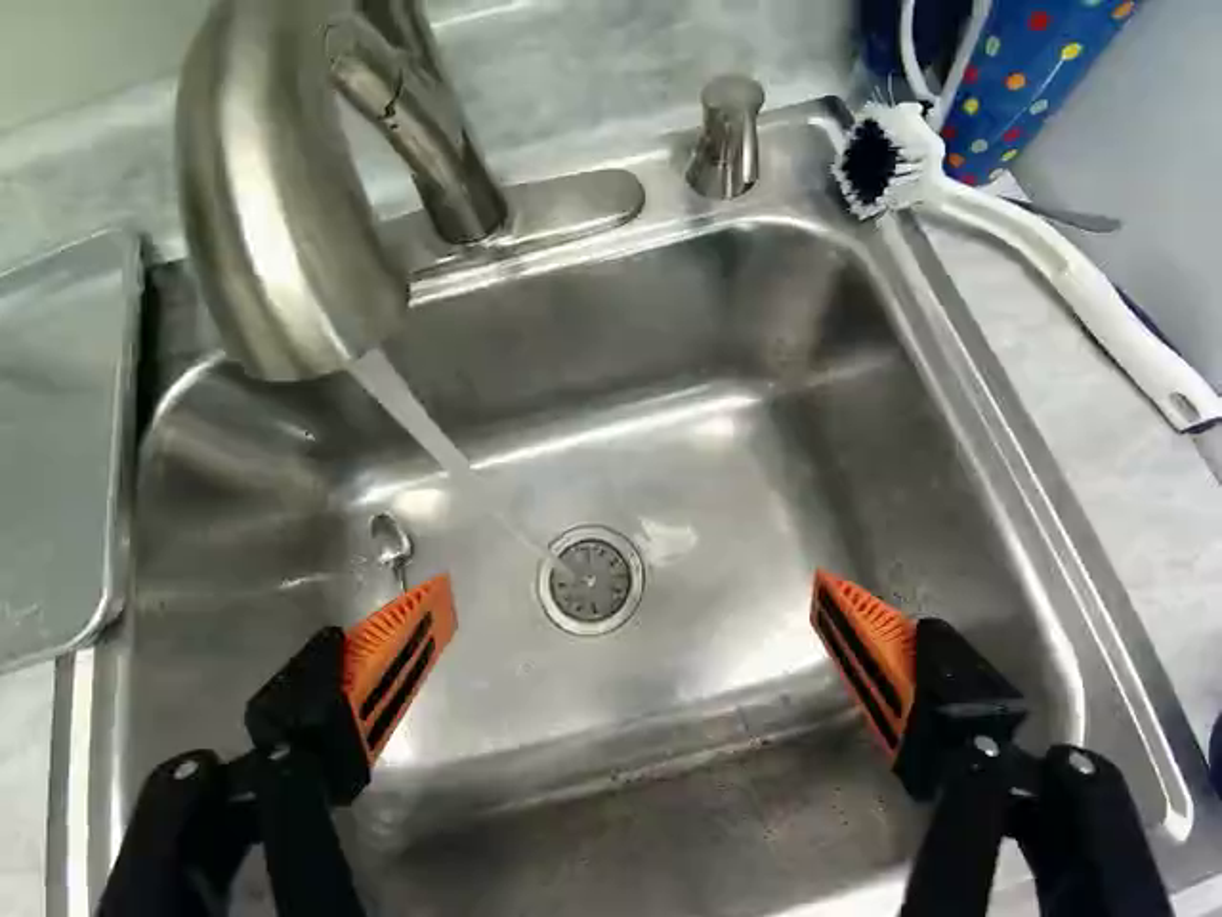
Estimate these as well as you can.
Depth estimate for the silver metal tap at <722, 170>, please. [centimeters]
around 33.1 cm
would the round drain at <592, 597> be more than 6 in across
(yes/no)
no
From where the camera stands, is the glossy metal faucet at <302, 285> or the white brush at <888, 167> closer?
the glossy metal faucet
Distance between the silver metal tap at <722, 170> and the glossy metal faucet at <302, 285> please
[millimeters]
around 318 mm
